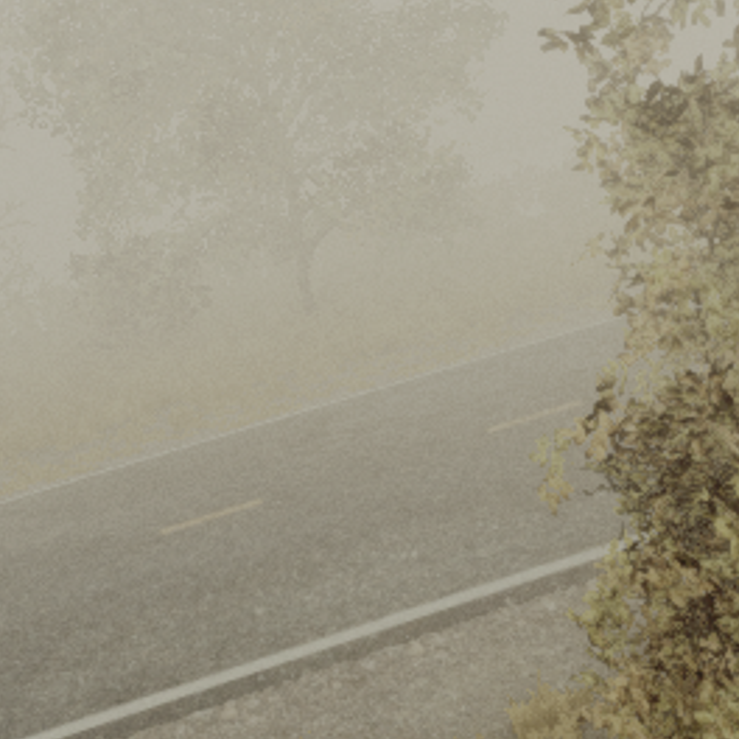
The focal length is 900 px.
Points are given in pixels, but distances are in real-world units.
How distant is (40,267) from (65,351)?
3285 cm

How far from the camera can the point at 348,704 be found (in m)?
8.63

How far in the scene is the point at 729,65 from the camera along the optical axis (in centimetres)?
805

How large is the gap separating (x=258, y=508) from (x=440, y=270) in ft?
46.5

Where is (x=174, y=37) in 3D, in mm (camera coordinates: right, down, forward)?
(-4457, -7469, 19661)

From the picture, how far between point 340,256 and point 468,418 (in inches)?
686

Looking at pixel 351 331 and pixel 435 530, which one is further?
pixel 351 331

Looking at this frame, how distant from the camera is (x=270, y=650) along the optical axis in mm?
9372

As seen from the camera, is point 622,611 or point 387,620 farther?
point 387,620

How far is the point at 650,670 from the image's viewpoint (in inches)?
223

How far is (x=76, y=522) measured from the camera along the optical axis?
1322 cm

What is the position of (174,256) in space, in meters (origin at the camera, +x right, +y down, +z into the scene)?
(-5.14, -2.94, 22.71)

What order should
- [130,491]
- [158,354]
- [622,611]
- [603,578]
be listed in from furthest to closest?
[158,354] > [130,491] > [603,578] > [622,611]

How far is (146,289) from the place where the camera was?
884 inches

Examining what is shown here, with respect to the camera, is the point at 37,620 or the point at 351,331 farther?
the point at 351,331

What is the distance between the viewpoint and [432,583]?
1009 centimetres

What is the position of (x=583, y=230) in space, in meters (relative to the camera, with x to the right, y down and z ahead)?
(5.46, -3.69, 25.06)

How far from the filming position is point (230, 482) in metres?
13.6

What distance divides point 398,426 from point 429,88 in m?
9.13

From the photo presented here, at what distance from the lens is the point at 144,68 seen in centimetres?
1763

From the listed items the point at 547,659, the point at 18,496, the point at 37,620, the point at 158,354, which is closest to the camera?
the point at 547,659

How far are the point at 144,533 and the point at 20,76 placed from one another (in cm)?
1037
